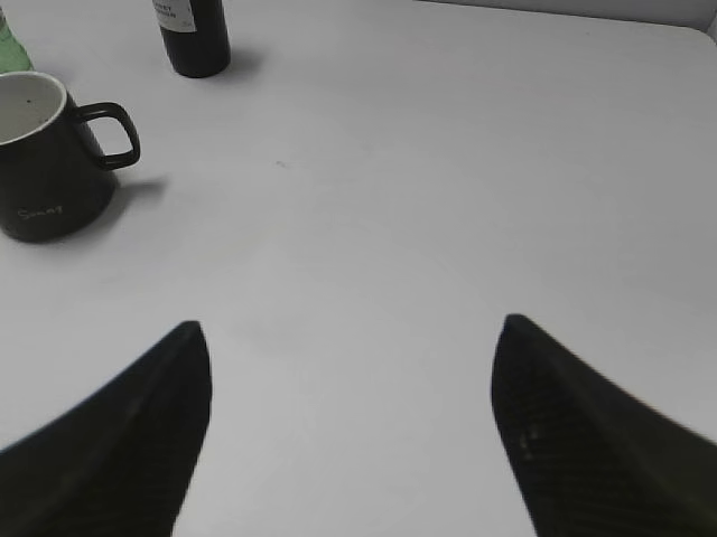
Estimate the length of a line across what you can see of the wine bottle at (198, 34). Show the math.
Real size ≈ 5.6 cm
Opposite edges: (164, 41), (225, 30)
Size in the image = sqrt((225 - 164)^2 + (41 - 30)^2) = 62 px
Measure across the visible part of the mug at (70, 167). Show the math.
Real size ≈ 9.4 cm
Opposite edges: (70, 95), (70, 232)
Size in the image = 232 - 95 = 137 px
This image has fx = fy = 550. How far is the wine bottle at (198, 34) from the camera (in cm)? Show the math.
Depth = focal length * real size / size in the image = 550 * 5.6 / 62 = 49.7 cm
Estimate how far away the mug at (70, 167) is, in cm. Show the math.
Depth = focal length * real size / size in the image = 550 * 9.4 / 137 = 37.7 cm
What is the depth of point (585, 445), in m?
0.082
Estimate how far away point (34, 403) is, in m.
0.321
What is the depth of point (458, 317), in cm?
36.2
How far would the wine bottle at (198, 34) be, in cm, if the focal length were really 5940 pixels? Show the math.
Depth = focal length * real size / size in the image = 5940 * 5.6 / 62 = 536.5 cm
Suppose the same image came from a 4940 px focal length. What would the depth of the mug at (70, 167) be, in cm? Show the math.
Depth = focal length * real size / size in the image = 4940 * 9.4 / 137 = 338.9 cm
